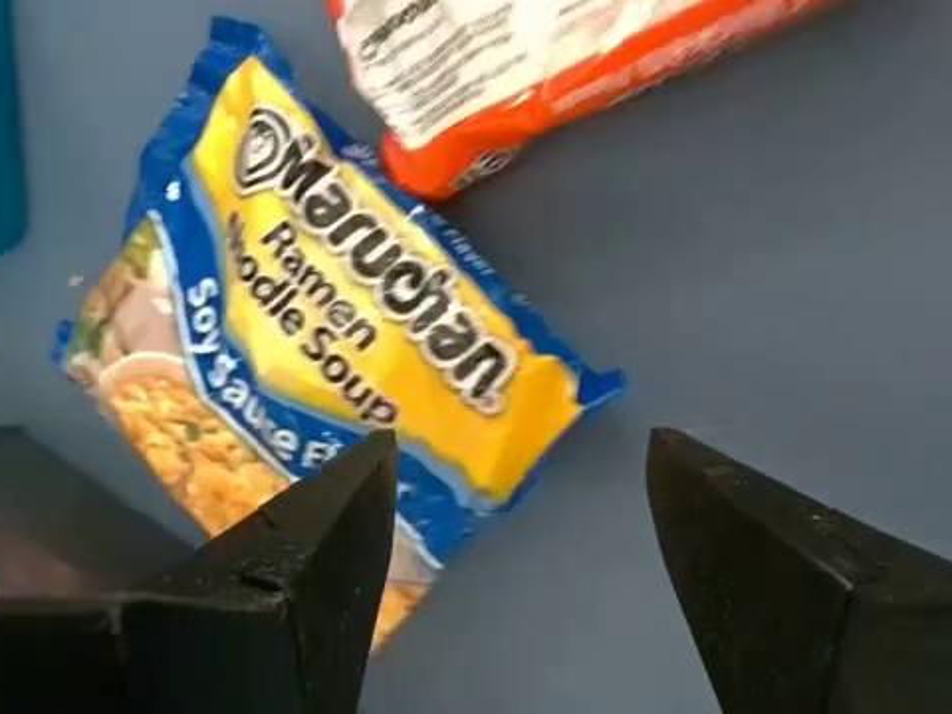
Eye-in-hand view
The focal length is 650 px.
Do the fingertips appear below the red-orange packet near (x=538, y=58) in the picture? yes
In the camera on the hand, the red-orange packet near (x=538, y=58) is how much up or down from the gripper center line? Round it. up: 6cm
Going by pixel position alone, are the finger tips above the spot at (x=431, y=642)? yes
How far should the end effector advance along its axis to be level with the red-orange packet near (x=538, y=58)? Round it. 4cm
